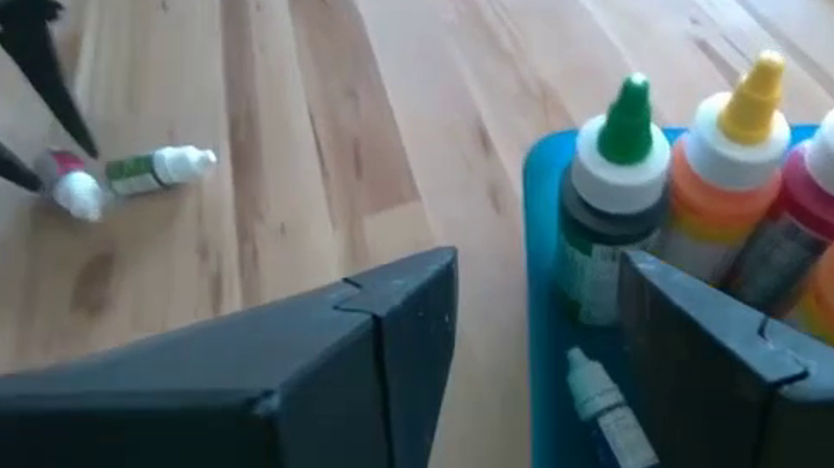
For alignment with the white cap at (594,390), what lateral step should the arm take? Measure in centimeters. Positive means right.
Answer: +2.5
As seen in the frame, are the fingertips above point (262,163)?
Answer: no
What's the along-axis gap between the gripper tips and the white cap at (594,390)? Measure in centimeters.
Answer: 5.9
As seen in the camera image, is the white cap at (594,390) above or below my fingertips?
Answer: below
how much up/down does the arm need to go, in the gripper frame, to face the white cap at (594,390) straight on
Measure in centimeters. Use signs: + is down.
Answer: +8.2
